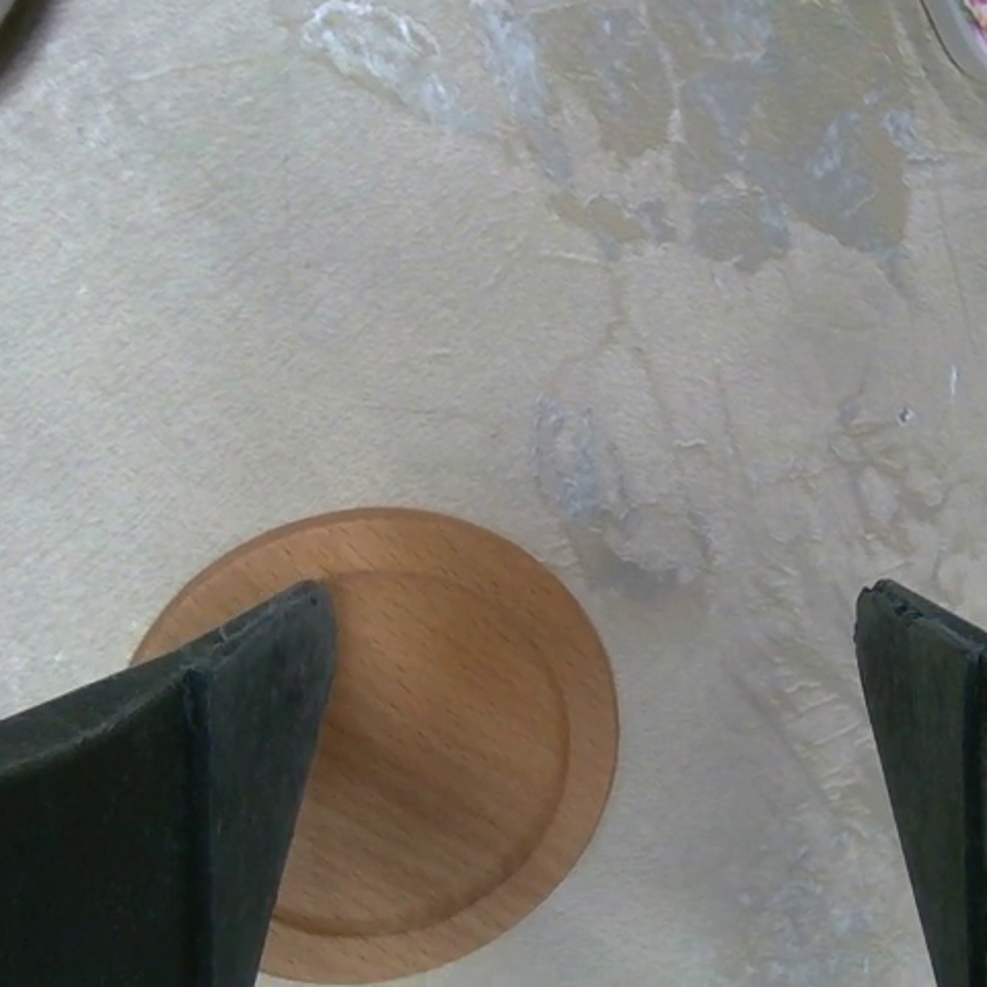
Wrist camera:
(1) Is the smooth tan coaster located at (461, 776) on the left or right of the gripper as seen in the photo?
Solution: left
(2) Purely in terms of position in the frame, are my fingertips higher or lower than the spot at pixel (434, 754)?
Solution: higher
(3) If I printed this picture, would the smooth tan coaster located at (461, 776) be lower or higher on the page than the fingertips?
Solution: lower
